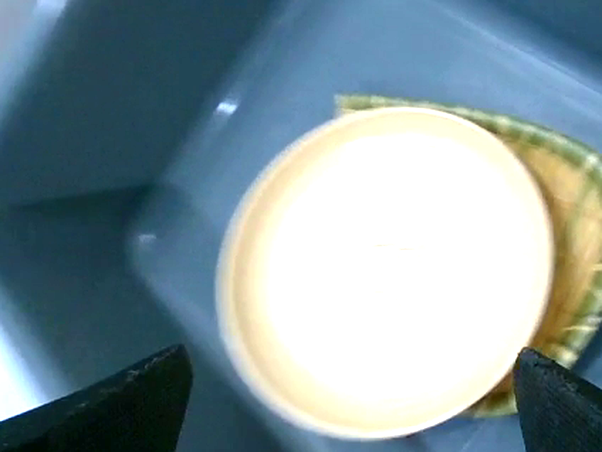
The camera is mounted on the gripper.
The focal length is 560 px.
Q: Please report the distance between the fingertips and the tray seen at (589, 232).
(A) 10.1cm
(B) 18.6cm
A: B
